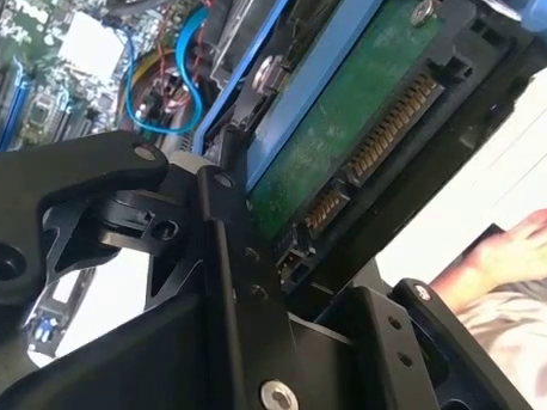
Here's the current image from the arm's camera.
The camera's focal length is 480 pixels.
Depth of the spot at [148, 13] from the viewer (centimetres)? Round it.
37

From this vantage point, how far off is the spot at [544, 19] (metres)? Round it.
0.08

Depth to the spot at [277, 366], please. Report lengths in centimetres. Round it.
7

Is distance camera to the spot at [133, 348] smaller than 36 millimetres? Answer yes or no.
no

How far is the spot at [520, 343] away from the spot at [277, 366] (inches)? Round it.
33

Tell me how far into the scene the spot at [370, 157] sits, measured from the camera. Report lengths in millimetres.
102

